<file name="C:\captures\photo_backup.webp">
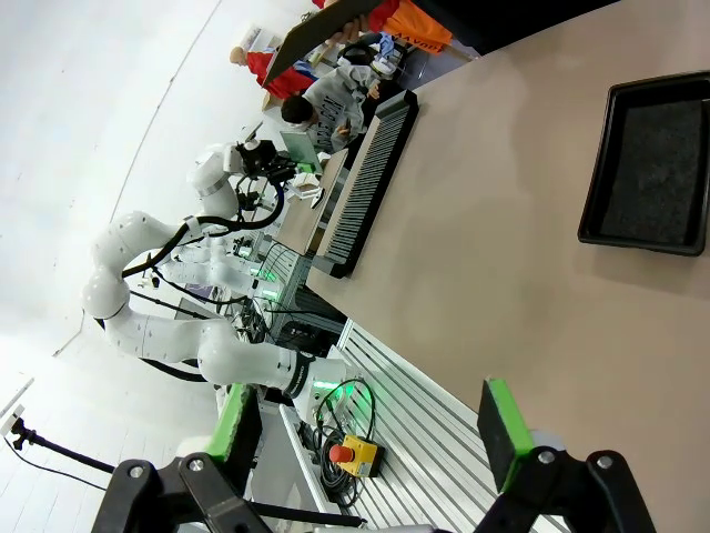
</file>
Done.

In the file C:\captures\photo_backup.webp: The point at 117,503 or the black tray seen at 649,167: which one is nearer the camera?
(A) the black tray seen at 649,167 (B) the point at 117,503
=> (B) the point at 117,503
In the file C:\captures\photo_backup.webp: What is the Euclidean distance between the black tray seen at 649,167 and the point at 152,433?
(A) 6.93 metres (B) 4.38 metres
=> (B) 4.38 metres
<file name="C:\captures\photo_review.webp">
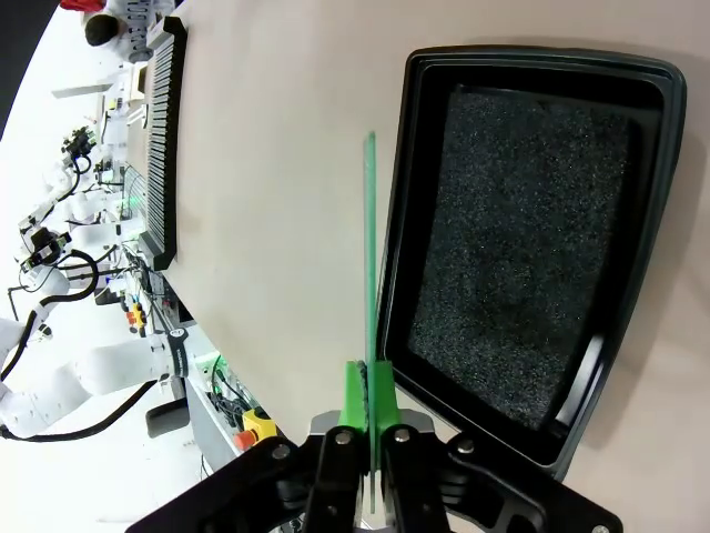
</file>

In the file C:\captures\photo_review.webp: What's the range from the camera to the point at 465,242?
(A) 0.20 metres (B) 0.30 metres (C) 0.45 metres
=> (A) 0.20 metres
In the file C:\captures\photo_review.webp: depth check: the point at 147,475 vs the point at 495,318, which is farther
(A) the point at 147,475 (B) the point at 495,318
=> (A) the point at 147,475
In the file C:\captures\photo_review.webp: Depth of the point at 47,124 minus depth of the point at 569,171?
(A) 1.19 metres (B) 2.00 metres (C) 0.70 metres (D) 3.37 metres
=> (D) 3.37 metres
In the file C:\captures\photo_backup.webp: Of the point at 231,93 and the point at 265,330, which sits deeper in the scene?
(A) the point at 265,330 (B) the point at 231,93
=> (B) the point at 231,93
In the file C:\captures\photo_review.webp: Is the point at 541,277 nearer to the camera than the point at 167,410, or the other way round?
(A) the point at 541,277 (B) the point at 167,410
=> (A) the point at 541,277
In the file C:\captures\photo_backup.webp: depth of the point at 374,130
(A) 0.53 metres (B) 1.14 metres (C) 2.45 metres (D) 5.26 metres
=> (B) 1.14 metres
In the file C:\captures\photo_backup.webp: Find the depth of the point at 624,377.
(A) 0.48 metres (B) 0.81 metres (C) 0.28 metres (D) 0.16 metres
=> (C) 0.28 metres
